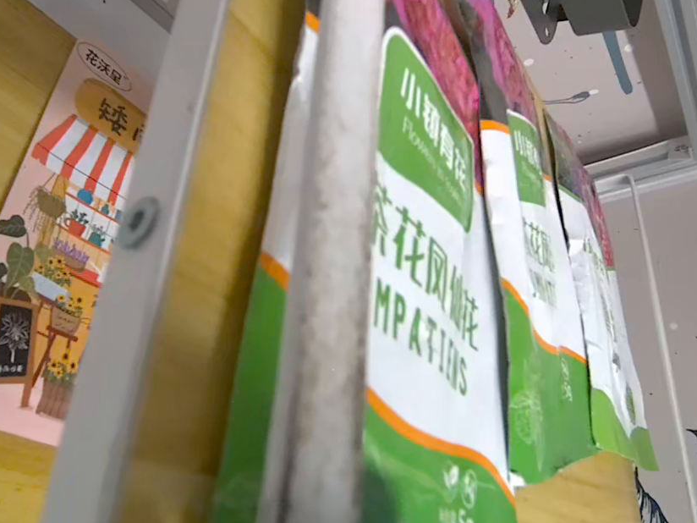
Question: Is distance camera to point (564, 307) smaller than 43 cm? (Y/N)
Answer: Y

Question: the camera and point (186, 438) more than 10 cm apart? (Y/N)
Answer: N

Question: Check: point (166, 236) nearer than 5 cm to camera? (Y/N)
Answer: N

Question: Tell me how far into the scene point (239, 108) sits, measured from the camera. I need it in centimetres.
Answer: 9 cm

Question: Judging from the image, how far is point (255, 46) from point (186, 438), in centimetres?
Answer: 6 cm

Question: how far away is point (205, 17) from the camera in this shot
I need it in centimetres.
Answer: 9 cm

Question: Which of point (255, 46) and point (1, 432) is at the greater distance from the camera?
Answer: point (1, 432)

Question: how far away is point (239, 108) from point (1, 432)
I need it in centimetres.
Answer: 18 cm

